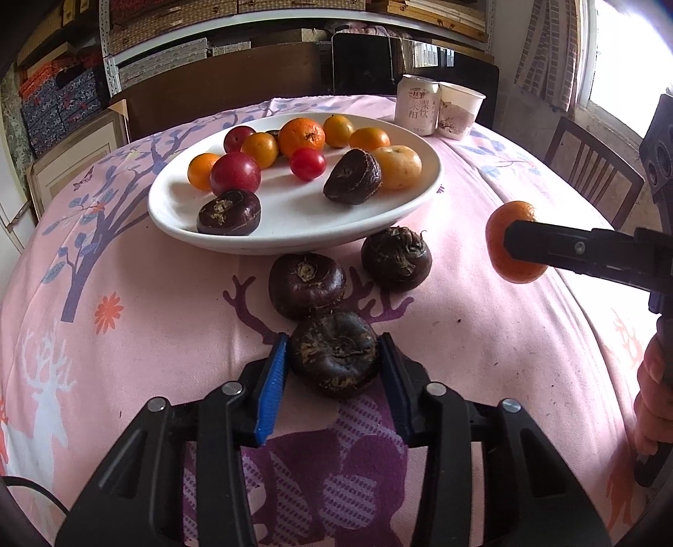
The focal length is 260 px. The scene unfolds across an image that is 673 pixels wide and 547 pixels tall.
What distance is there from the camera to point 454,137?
32.2cm

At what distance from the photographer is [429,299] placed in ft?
0.489

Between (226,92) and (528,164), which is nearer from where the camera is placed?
(528,164)

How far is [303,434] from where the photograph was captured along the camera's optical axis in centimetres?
10.1

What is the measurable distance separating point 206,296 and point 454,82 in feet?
4.733

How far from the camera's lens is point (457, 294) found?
15.1 cm

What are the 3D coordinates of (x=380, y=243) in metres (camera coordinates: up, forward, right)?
(0.019, 0.143, 0.027)

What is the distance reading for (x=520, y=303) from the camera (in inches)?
5.75

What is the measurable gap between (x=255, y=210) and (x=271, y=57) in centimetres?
100.7

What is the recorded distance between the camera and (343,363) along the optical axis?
10.4cm

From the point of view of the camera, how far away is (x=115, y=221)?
0.199m

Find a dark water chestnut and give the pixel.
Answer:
(335, 354)

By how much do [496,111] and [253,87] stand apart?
131.5 cm

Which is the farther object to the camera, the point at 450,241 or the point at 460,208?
the point at 460,208

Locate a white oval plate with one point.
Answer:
(290,234)

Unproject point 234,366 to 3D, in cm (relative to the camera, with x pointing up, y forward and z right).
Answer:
(-4.5, 12.0, -5.0)

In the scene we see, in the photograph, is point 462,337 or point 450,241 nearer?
point 462,337

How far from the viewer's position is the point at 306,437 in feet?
0.329

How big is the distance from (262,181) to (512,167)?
32.4cm

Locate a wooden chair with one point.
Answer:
(593, 168)
